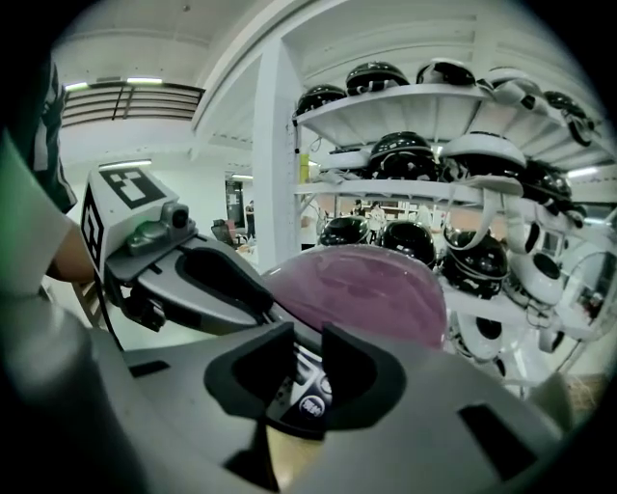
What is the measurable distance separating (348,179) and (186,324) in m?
0.726

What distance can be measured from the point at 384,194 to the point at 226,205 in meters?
4.335

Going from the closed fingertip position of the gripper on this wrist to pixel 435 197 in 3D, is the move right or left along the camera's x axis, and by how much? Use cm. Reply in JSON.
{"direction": "right", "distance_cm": 46.5}

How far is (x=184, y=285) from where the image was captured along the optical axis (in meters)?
0.088

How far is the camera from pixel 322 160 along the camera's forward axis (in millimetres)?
702

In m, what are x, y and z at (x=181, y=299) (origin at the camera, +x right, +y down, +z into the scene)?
(-0.087, 0.035, 0.077)

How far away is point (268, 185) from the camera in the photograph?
785 mm

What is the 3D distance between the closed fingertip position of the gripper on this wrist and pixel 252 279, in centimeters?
6.2

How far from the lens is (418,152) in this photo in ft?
1.374

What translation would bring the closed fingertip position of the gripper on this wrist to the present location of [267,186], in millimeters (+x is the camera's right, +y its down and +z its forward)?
(-237, -416, 686)

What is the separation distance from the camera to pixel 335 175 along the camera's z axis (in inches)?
24.41

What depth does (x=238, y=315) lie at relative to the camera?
9.6 centimetres

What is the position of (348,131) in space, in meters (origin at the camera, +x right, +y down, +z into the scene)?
(0.260, -0.780, 0.797)

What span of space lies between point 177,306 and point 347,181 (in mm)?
681

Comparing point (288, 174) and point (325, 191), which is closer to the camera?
point (325, 191)

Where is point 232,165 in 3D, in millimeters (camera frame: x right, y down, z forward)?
(-2318, -2529, 3755)

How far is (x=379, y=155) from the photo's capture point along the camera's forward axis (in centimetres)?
51.0

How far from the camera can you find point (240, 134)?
2315mm

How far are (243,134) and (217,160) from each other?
1527mm

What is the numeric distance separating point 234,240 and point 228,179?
2.078 meters

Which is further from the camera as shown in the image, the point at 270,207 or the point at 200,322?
the point at 270,207

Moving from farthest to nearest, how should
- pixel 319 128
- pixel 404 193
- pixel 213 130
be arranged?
pixel 213 130
pixel 319 128
pixel 404 193

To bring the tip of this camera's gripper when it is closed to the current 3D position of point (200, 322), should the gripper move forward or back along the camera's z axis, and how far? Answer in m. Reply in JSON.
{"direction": "back", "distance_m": 0.026}

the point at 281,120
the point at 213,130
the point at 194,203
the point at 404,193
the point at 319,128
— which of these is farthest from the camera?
the point at 194,203

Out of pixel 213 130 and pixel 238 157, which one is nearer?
pixel 213 130

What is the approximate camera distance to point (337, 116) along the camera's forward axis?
0.613 m

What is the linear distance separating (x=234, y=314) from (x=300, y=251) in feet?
3.068
